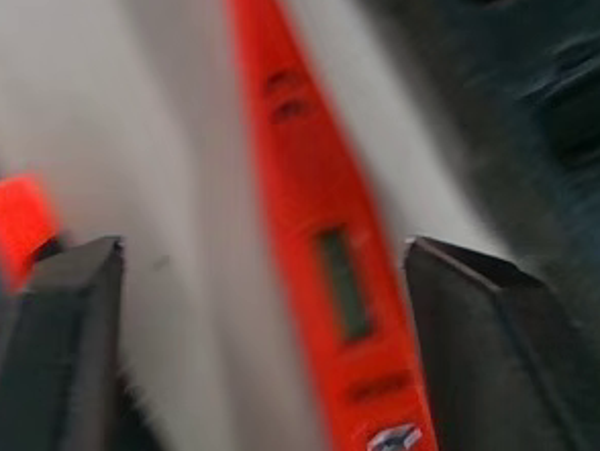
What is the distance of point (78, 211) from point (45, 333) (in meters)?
0.047

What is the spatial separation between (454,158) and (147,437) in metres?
0.064

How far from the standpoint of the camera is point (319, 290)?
0.124 meters

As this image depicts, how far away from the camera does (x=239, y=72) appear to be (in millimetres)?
125

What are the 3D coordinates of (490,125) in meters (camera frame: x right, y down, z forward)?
(0.028, -0.015, 0.125)

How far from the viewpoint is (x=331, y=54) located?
0.129 metres

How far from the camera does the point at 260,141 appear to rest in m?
0.124

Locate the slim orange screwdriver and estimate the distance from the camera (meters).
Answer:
[323, 284], 0.124 meters

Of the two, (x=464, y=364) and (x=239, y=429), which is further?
(x=239, y=429)

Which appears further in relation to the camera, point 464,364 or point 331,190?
point 331,190

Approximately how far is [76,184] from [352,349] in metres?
0.048

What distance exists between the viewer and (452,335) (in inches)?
3.93

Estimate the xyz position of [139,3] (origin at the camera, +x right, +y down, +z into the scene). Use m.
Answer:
(-0.025, -0.035, 0.123)

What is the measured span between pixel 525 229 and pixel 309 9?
4.8cm

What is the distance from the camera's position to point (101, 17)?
12.2 cm

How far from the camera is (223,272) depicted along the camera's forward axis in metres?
0.123

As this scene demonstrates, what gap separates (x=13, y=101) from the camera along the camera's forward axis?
118mm
